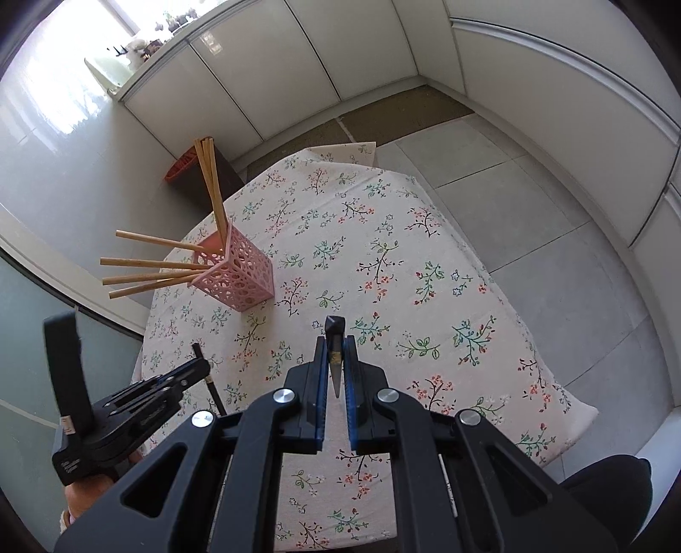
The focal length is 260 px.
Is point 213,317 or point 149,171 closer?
point 213,317

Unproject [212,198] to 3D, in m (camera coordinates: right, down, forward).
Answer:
(-0.152, -0.101, 0.285)

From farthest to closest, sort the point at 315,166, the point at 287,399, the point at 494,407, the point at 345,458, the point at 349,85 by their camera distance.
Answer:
the point at 349,85 → the point at 315,166 → the point at 345,458 → the point at 494,407 → the point at 287,399

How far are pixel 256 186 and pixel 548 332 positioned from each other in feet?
2.20

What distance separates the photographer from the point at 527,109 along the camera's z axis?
43.8cm

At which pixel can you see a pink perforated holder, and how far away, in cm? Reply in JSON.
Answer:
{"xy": [236, 277], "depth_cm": 31.5}

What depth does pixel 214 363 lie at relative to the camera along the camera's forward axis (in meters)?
0.35

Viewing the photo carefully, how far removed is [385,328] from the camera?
0.28 m

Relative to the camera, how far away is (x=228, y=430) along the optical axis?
0.210ft

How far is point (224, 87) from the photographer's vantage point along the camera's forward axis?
79.9 cm

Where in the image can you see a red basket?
[180,167]

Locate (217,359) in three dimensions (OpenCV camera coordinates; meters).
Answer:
(-0.177, 0.118, 0.352)

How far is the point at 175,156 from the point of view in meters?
0.98

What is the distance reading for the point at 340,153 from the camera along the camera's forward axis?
53.0 centimetres

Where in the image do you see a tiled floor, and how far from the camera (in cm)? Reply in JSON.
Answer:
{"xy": [532, 204], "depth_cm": 52.0}

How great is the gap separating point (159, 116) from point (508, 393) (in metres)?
1.39

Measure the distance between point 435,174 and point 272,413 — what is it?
779mm

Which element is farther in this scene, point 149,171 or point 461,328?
point 149,171

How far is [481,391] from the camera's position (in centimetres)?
20.5

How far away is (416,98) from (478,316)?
1116 millimetres
